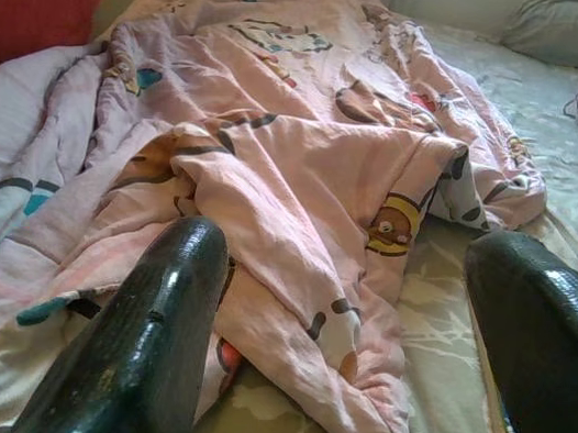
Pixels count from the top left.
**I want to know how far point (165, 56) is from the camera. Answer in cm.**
~67.7 cm

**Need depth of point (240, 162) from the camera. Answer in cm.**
~38.8 cm

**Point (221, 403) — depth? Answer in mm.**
~301 mm

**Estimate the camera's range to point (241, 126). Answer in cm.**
~44.6 cm

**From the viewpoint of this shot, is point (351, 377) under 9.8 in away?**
No

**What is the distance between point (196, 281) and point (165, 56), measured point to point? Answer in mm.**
~671 mm

